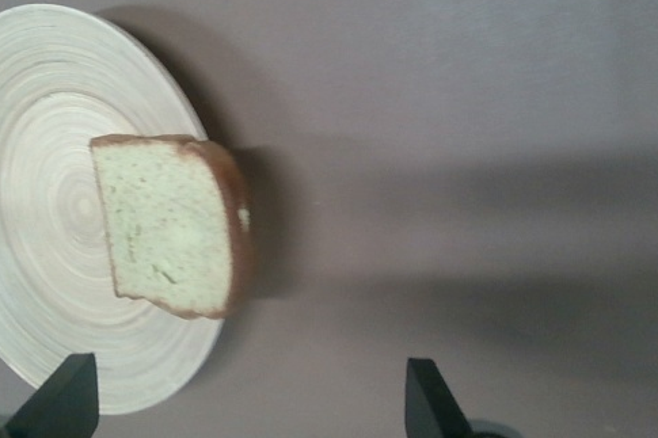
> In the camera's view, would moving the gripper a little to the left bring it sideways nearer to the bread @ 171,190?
Yes
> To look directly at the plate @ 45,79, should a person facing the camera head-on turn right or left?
Right
